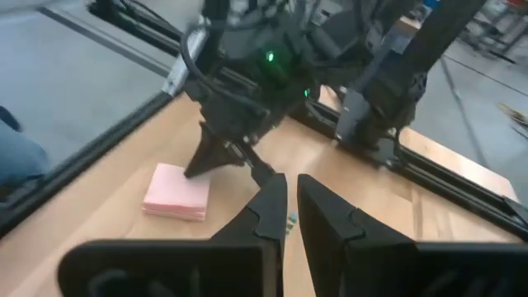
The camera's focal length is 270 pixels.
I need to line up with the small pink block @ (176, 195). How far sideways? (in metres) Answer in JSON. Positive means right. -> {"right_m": -0.121}
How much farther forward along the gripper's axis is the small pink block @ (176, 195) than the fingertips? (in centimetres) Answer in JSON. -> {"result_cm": 20.1}
